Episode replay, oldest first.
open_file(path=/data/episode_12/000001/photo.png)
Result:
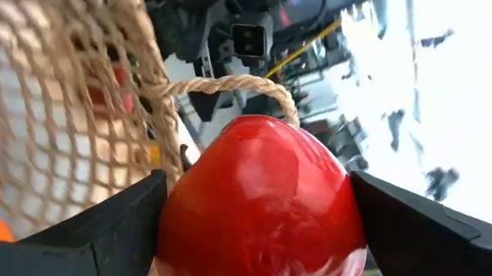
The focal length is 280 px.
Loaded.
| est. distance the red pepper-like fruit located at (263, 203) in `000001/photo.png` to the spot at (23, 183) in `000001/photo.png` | 32 cm |
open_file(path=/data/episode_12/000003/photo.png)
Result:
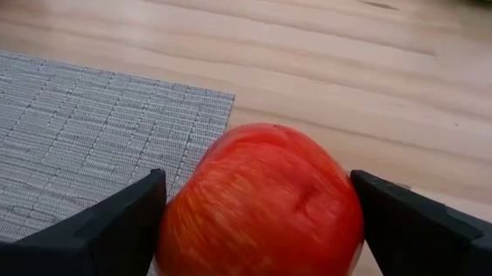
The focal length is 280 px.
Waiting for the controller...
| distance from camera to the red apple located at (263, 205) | 8 cm |
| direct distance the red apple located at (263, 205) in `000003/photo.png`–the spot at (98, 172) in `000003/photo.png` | 12 cm |
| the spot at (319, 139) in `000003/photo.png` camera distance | 17 cm |
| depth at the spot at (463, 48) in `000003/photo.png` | 22 cm |
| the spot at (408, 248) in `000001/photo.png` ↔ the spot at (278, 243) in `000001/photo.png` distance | 3 cm |
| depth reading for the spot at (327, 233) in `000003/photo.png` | 8 cm |
